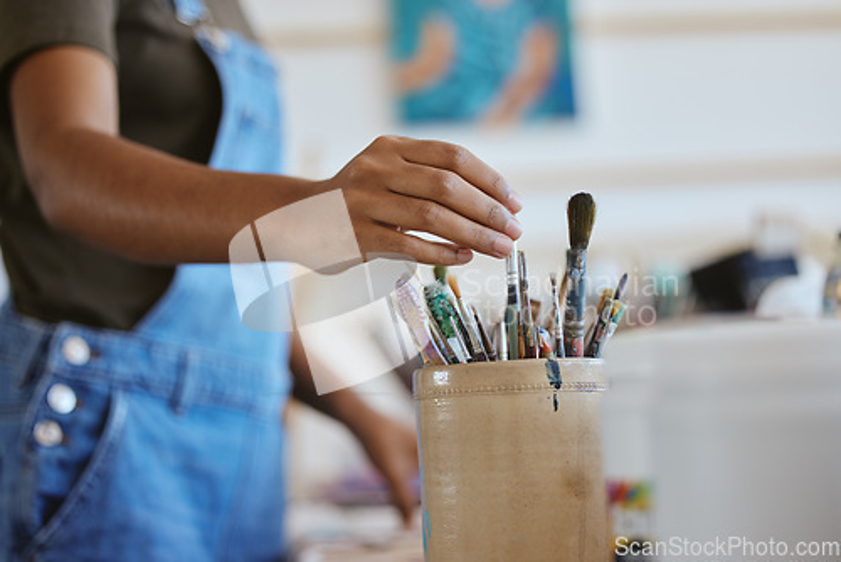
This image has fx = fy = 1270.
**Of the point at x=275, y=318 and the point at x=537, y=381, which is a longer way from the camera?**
The point at x=275, y=318.

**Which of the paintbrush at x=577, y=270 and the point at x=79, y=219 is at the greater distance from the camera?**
The point at x=79, y=219.

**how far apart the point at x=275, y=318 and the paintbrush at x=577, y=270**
Around 296 millimeters.

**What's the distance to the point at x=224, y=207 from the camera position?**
Around 1093 millimeters.

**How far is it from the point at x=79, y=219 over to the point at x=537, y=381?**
Around 489 millimeters.

